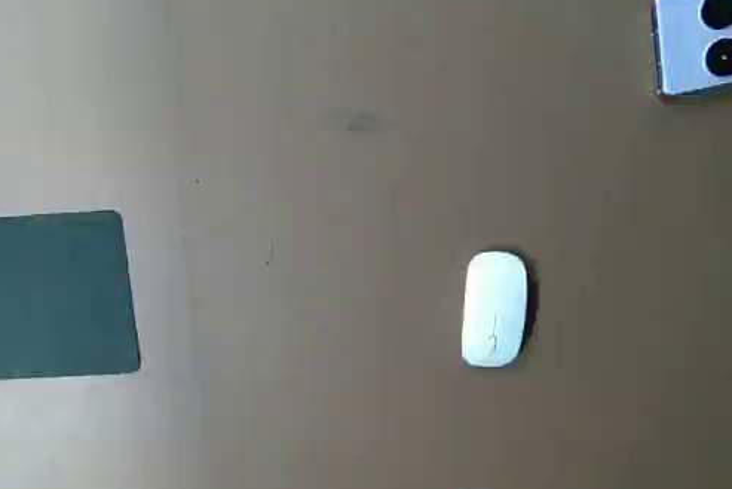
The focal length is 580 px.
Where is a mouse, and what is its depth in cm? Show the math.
Location: (498, 275)
Endpoints: (492, 365), (499, 250)
Span in pixels = sqrt((499 - 492)^2 + (365 - 250)^2) = 115 px
Real span: about 11.1 cm
Distance from the camera = focal length * real span / span in pixels = 580 * 11.1 / 115 = 56.0 cm
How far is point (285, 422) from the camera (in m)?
0.587
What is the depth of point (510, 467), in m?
0.588
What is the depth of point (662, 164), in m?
0.533
